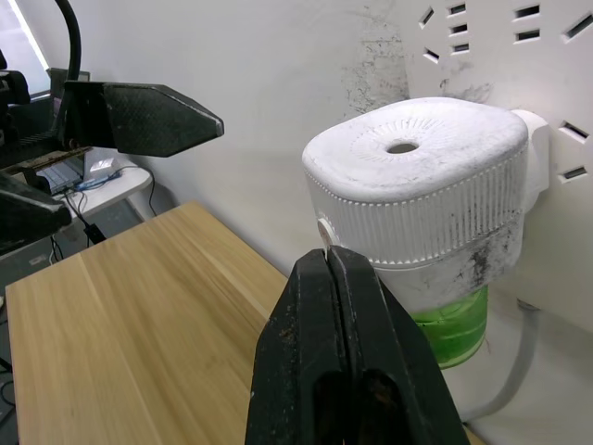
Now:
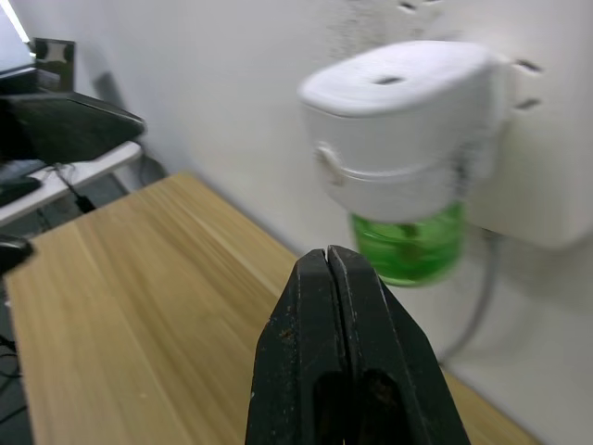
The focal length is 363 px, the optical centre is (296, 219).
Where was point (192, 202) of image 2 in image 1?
[200, 235]
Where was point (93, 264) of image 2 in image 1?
[97, 301]
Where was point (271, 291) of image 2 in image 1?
hidden
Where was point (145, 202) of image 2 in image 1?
[153, 234]
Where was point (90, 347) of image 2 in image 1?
[89, 394]
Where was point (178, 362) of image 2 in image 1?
[181, 414]
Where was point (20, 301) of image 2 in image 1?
[22, 341]
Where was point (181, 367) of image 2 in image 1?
[183, 421]
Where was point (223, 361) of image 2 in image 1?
[229, 414]
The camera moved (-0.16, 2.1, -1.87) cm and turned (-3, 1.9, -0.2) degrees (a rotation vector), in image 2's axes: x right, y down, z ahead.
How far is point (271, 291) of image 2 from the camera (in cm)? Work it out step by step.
In image 1: hidden, so can't triangulate
Estimated depth ≈ 39.4 cm
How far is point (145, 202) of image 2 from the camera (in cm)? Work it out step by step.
In image 1: (153, 234)
Lens distortion: small
Without the rotation = (153, 234) rotated by (3, -1.9, 0.2) degrees = (139, 215)
Parallax in y = 215 − 202 = 13 px
Pixels from centre = 215 − 219 = -4 px
Depth = (focal length × move down − pixels from centre × move ahead) ÷ parallax = (363 × 2.1 − (-4) × (-1.87)) ÷ 13 = (762.3 − 7.48) ÷ 13 = 754.82 ÷ 13 = 58.1 cm
